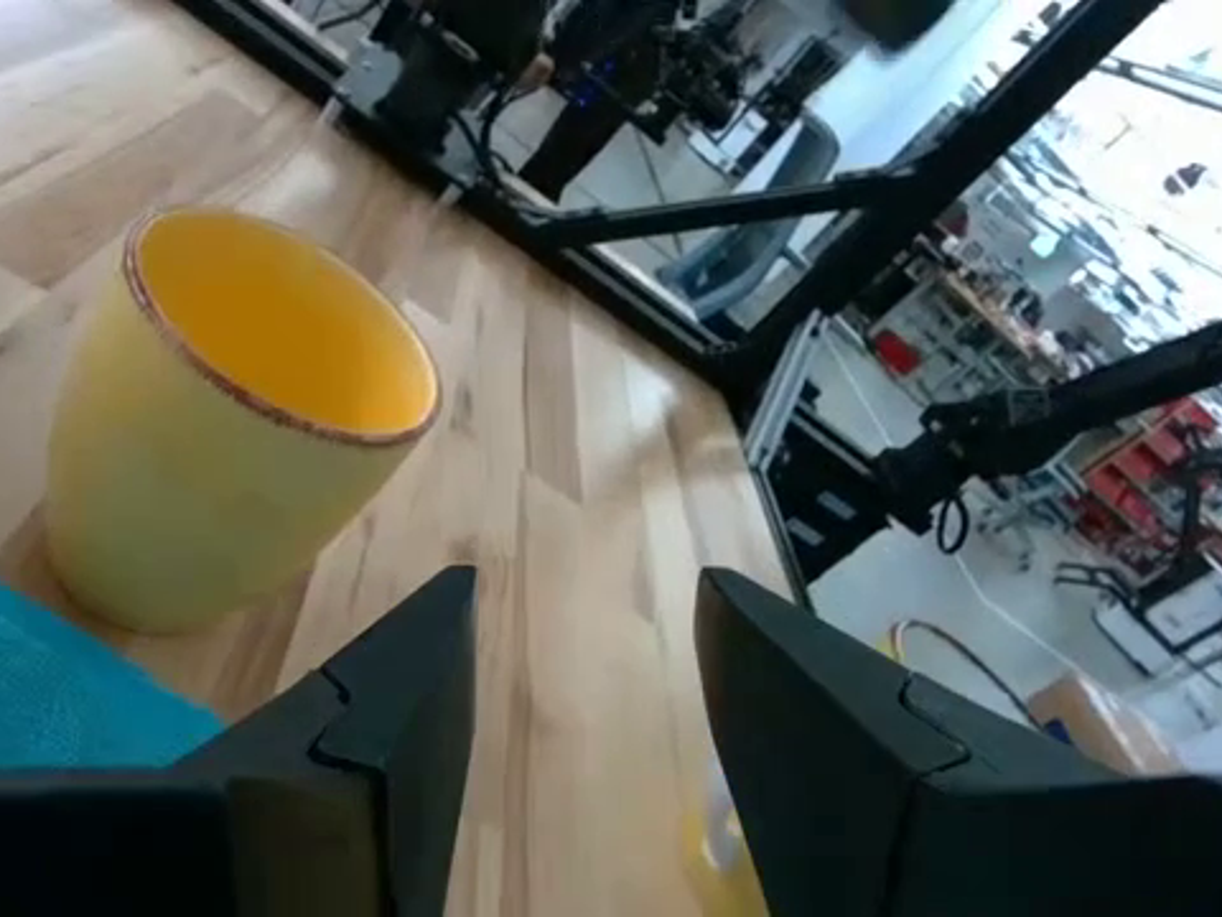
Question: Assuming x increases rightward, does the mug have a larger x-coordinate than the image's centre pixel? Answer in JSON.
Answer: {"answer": "no"}

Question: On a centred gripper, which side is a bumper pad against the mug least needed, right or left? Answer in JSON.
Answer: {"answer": "right"}

